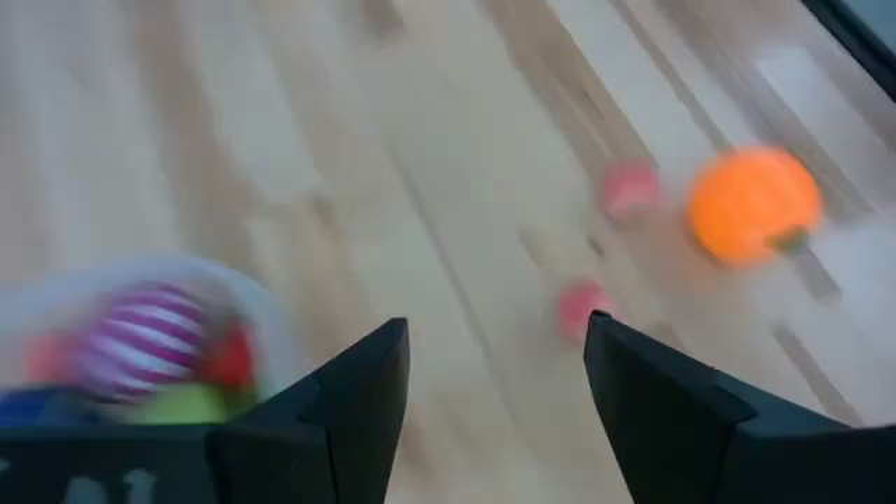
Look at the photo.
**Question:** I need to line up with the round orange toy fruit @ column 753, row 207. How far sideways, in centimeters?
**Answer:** 12.2 cm to the right.

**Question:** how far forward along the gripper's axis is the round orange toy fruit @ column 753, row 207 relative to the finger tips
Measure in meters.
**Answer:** 0.097 m.

